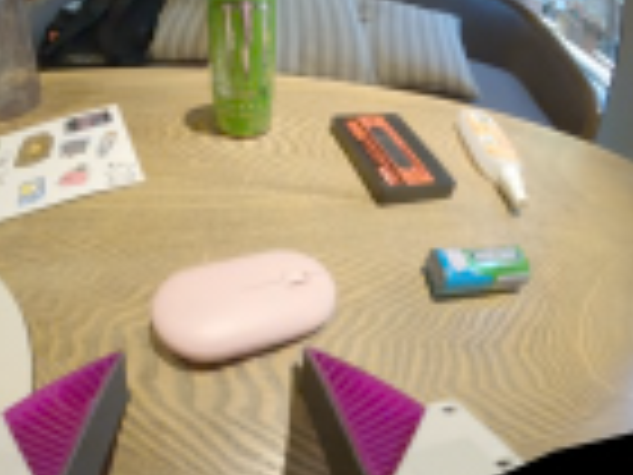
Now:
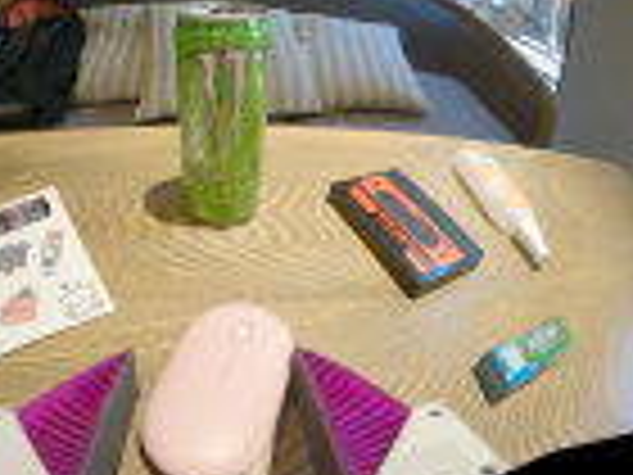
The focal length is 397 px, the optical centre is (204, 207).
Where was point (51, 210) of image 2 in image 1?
[112, 119]
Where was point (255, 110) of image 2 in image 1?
[261, 48]
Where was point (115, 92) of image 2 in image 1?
[188, 52]
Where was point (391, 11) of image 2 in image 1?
[453, 1]
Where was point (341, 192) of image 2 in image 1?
[340, 124]
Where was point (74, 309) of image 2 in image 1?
[114, 178]
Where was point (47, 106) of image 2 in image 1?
[124, 58]
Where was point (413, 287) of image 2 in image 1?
[381, 194]
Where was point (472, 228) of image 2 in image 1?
[455, 167]
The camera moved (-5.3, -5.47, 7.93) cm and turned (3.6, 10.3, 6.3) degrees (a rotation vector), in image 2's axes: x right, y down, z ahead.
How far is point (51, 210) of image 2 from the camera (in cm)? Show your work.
Match in image 1: (112, 119)
Lens distortion: too large to triangulate
Depth ≈ 30.6 cm
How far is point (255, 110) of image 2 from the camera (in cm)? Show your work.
Match in image 1: (261, 48)
Lens distortion: too large to triangulate
Depth ≈ 23.7 cm
